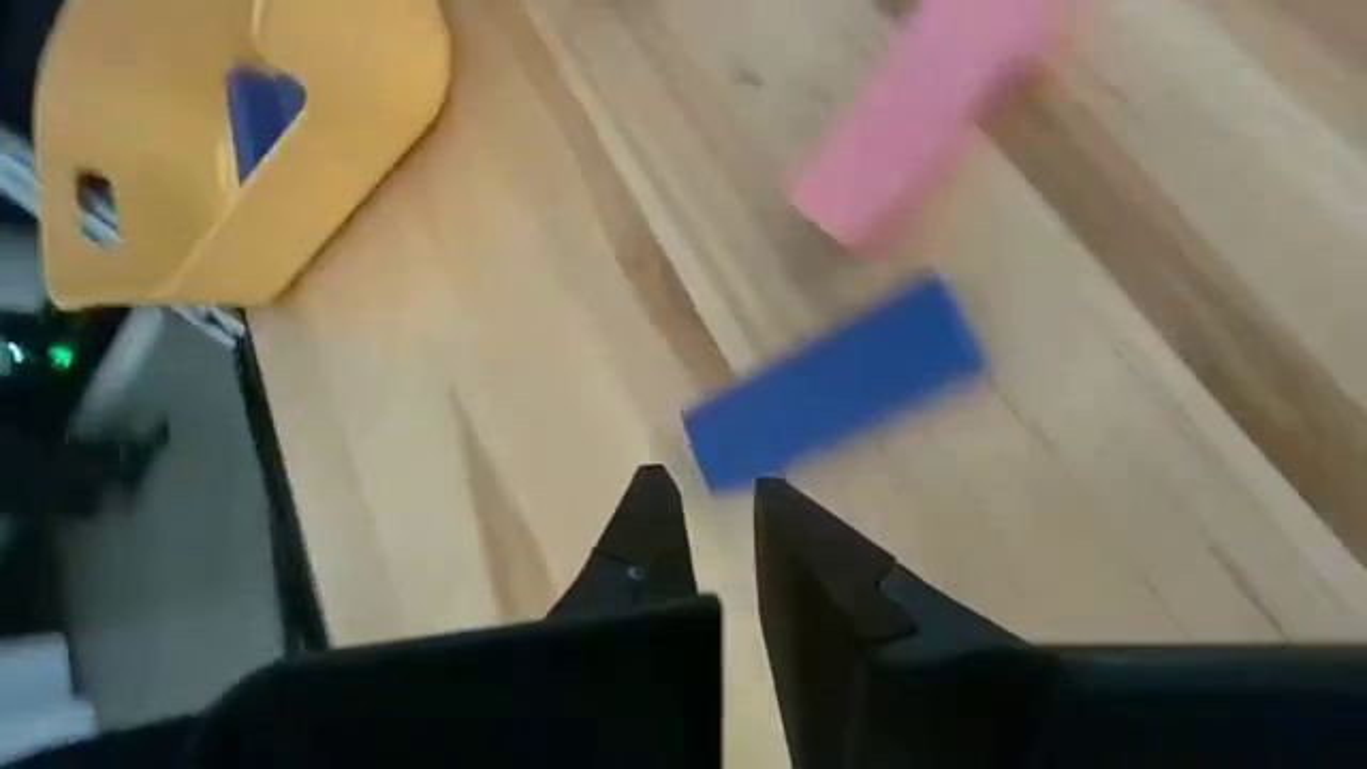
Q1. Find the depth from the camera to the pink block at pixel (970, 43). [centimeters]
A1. I'd say 16 centimeters.

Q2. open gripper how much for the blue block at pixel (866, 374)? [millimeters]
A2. Close to 26 millimeters.

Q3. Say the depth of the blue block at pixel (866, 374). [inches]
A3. I'd say 7 inches.

